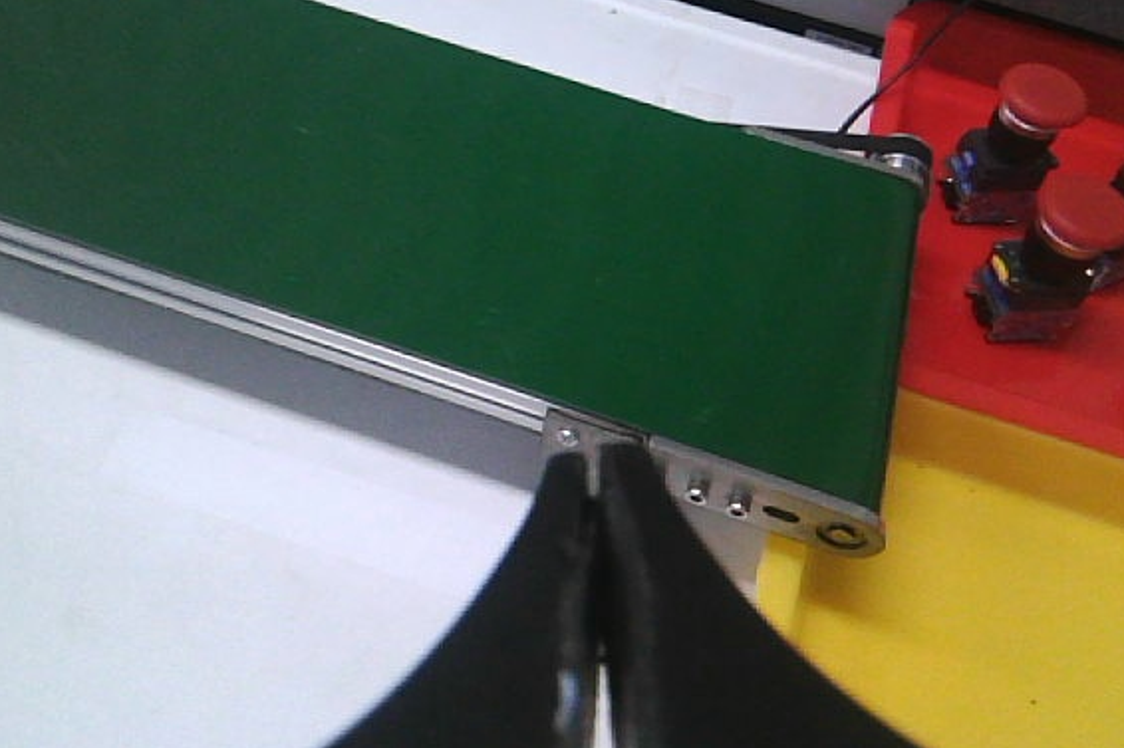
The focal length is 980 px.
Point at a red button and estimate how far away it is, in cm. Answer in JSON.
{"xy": [1043, 96], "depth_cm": 42.6}
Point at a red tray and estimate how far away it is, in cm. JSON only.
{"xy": [1075, 387], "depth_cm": 42.6}
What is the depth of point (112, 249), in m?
0.334
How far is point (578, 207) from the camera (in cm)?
36.9
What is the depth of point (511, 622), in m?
0.077
